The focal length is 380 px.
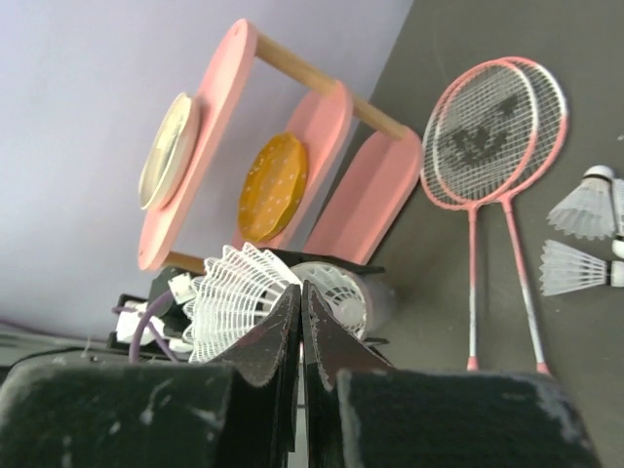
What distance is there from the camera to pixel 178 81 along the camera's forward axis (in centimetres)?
72.3

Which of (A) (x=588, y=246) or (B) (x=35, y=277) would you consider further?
(B) (x=35, y=277)

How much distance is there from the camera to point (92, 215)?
0.732m

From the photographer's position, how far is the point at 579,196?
0.412 metres

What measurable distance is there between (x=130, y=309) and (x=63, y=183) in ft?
0.937

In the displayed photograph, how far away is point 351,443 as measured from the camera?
33 millimetres

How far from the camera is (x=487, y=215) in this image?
1.769 ft

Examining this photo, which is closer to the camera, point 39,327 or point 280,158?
point 280,158

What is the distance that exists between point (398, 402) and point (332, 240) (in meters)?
0.737

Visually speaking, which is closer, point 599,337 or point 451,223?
point 599,337

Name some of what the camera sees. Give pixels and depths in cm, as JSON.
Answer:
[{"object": "tube", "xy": [336, 297], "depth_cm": 24.3}]

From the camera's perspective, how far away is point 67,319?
0.788 meters

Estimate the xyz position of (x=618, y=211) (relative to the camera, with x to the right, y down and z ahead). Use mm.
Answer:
(312, -27, 384)

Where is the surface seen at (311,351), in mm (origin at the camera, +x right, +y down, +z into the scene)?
(0, 25, 84)

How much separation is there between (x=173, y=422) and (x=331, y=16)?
92.7 cm

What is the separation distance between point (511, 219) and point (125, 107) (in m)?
0.669

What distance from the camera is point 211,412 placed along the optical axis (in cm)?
3.2

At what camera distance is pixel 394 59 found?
0.819 m
